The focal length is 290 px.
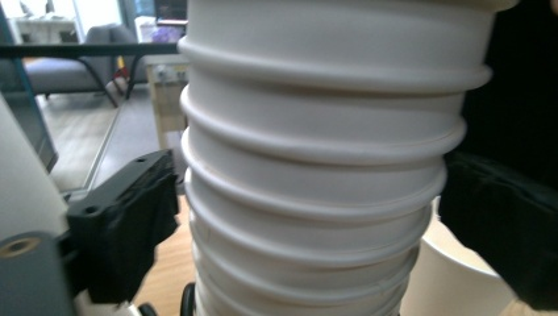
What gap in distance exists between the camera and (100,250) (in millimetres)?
63

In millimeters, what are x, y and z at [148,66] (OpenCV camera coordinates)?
(-603, -423, 1313)

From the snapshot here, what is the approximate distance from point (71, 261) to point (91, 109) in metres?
3.270

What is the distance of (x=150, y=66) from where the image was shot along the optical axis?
131.6cm

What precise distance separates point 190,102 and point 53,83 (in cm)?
321.7

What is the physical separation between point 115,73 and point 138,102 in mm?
432

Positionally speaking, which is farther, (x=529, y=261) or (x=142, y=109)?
(x=142, y=109)

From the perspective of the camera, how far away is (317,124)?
0.162ft

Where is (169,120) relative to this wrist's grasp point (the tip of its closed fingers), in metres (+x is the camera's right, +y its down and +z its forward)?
(-0.571, -0.200, 1.349)

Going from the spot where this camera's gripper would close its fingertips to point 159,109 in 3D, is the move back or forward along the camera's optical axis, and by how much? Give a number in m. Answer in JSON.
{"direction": "forward", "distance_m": 1.315}

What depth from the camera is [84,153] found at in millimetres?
1940

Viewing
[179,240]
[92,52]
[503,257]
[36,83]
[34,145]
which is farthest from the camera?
[36,83]

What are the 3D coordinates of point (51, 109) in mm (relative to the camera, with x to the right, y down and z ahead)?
(-2175, -462, 2718)

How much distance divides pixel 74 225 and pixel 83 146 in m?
2.394

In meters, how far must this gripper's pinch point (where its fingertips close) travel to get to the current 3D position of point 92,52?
1.053

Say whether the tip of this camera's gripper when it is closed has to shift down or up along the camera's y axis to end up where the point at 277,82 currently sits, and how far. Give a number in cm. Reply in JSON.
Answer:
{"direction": "up", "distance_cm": 2.0}

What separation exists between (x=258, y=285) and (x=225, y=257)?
0.010 m

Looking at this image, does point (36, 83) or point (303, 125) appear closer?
point (303, 125)

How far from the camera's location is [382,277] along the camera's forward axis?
68 millimetres

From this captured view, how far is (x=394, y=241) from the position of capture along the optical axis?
0.208 ft

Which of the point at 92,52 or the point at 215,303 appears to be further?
the point at 92,52

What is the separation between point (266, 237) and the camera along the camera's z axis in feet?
0.199

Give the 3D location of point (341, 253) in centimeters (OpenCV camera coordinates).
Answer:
(1.3, 2.0, 6.0)

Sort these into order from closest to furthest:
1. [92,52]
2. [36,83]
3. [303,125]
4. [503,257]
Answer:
[303,125], [503,257], [92,52], [36,83]

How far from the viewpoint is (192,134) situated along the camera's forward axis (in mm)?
67

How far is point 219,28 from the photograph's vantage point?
5.0 cm

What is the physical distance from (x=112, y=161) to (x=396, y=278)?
2.105 metres
